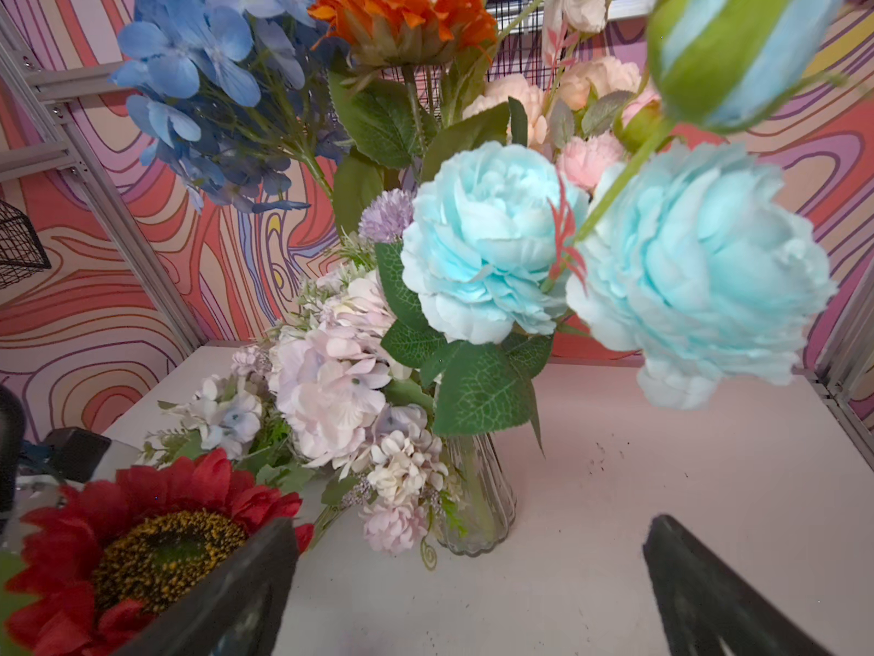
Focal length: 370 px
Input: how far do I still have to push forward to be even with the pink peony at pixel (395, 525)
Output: I'd say 6.6cm.
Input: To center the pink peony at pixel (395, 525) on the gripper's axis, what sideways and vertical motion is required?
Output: The gripper should go 3.7cm to the left and 8.5cm down.
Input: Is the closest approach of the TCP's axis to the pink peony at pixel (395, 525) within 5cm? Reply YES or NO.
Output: NO
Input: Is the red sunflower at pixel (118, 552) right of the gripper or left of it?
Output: The answer is left.
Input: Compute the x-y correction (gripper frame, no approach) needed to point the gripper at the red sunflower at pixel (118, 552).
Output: It's 13.5cm to the left and 4.9cm down.
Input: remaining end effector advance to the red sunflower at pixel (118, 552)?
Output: Approx. 3.0cm.
